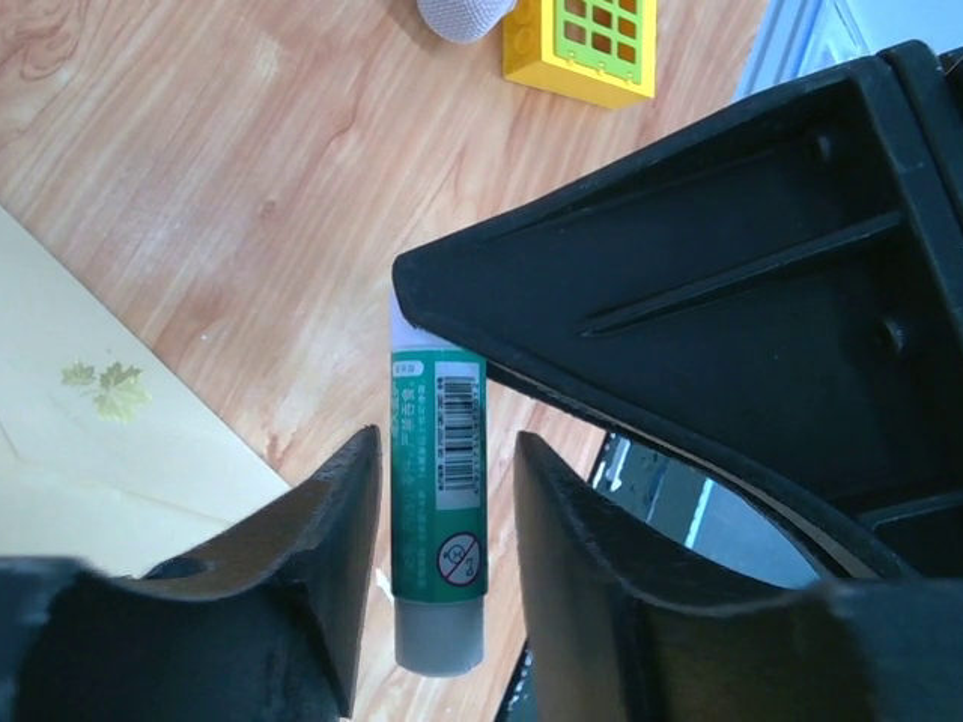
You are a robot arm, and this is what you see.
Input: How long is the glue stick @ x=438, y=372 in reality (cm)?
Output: about 6.3 cm
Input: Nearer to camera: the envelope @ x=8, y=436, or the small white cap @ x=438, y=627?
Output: the small white cap
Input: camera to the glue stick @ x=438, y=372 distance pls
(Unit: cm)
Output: about 12.2 cm
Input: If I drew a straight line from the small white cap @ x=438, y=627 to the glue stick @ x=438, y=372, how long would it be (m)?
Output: about 0.048 m
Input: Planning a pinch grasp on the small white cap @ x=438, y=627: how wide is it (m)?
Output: about 0.016 m
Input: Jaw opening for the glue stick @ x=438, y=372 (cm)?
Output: about 1.8 cm
